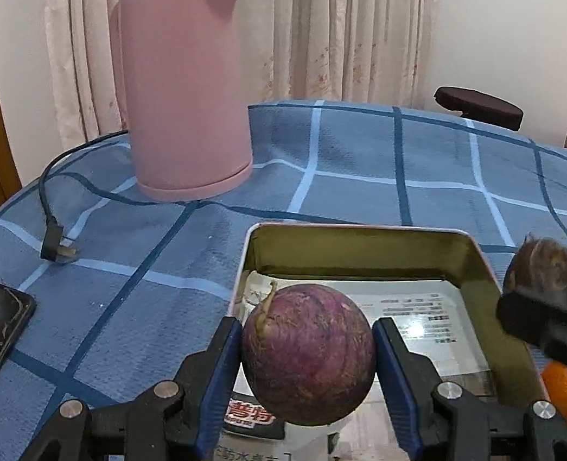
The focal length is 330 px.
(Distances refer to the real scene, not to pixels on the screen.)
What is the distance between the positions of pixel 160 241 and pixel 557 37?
2.76 metres

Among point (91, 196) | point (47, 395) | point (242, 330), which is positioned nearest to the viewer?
point (242, 330)

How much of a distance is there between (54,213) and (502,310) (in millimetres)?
362

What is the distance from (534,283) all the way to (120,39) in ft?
1.18

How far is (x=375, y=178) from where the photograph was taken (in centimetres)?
36.8

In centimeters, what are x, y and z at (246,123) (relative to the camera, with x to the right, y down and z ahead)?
(-4.2, -11.8, 35.5)

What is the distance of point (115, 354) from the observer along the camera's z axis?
175mm

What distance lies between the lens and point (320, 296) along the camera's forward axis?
104 mm

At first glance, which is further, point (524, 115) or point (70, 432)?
point (524, 115)

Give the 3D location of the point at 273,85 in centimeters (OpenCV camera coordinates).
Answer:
(-4.5, -57.9, 124.8)

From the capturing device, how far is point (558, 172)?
342 mm

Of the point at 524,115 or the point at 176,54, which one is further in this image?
the point at 524,115

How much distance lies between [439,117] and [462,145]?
0.172ft

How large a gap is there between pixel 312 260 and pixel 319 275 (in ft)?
0.05

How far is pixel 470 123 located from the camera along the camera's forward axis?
1.262 ft

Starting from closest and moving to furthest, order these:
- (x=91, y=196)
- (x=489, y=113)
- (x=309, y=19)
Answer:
1. (x=91, y=196)
2. (x=309, y=19)
3. (x=489, y=113)

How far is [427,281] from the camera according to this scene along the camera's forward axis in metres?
0.22

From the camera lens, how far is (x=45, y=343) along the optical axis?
17.6 centimetres

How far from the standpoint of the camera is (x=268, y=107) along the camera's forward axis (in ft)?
1.39

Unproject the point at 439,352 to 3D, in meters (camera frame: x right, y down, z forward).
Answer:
(0.094, 0.074, 0.177)

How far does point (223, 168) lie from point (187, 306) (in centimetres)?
16.6

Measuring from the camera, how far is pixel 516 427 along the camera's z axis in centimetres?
5.7

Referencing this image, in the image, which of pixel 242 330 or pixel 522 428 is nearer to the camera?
pixel 522 428
